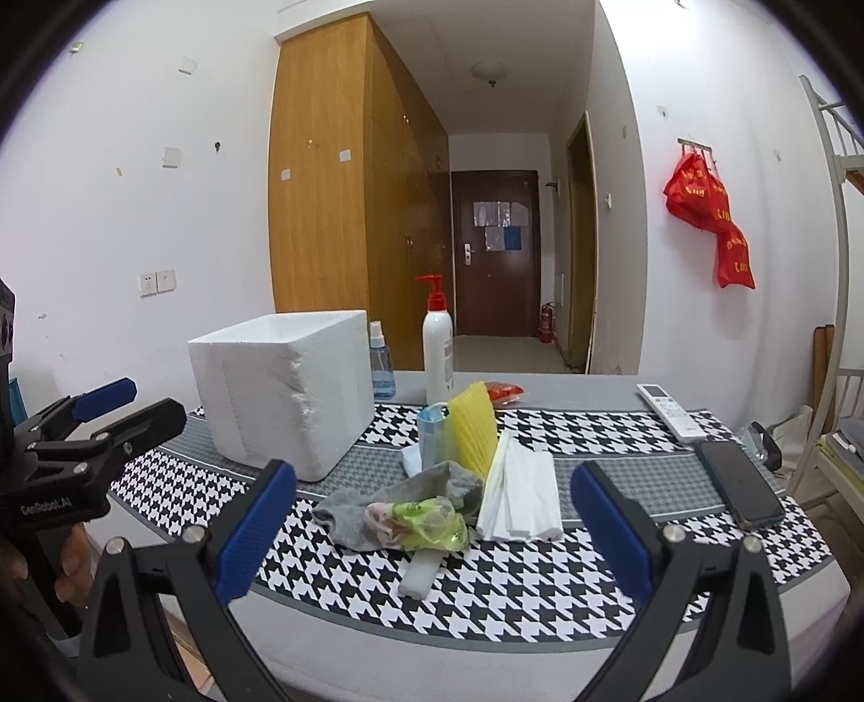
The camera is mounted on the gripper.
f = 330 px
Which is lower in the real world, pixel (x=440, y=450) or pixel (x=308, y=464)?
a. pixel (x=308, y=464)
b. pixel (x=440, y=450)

a

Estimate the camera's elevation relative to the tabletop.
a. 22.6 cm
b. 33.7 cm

a

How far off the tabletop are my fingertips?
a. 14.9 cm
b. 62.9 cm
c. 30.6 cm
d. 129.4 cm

a

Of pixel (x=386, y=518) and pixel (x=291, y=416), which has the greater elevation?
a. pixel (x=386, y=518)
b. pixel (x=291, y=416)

b

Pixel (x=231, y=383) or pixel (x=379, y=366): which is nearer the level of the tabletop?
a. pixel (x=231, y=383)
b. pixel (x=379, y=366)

b

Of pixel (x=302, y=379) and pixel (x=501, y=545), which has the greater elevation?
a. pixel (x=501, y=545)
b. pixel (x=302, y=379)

b

